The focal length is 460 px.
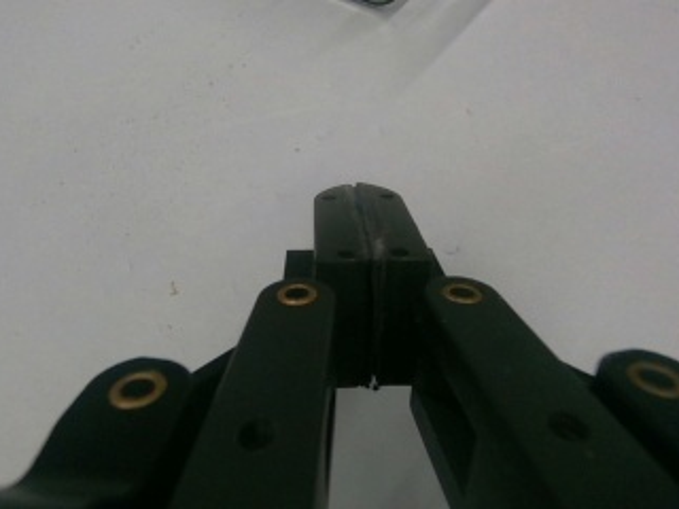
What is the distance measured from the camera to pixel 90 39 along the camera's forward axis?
0.188m

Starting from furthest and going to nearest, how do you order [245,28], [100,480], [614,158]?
1. [245,28]
2. [614,158]
3. [100,480]

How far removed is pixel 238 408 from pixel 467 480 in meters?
0.035

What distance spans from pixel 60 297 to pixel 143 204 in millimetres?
36

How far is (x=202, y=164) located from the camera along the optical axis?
0.146 metres

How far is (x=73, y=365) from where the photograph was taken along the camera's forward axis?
4.75 inches

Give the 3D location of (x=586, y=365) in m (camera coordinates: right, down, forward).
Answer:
(0.054, 0.024, 0.102)

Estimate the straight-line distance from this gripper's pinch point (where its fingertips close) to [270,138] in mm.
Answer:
56

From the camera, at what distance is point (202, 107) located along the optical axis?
158 millimetres

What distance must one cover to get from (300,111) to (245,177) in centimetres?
2.9

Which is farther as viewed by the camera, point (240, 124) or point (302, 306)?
point (240, 124)

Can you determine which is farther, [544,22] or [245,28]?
[245,28]

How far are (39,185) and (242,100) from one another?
0.246ft

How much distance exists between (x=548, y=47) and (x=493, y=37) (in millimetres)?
18

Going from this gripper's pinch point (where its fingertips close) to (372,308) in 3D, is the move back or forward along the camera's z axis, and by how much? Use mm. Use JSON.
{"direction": "back", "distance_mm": 20}

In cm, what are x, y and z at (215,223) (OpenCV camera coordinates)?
(-3.6, -0.9, 13.4)

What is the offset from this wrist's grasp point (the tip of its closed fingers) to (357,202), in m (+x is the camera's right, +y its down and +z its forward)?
(0.002, -0.008, 0.000)

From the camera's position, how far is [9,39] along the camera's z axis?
197 millimetres

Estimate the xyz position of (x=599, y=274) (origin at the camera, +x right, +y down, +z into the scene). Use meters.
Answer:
(0.062, 0.005, 0.111)

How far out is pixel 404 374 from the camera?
89 mm

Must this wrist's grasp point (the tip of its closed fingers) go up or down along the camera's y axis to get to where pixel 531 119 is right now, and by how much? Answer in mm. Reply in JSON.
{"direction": "up", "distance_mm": 34}

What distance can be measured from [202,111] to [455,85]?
0.084m

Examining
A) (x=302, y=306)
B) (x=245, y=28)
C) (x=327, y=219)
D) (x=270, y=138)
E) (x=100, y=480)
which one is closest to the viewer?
(x=100, y=480)

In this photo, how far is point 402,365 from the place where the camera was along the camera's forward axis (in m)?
0.089

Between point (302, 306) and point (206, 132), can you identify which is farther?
point (206, 132)

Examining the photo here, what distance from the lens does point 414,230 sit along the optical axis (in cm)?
9.4

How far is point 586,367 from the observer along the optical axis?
0.101 meters
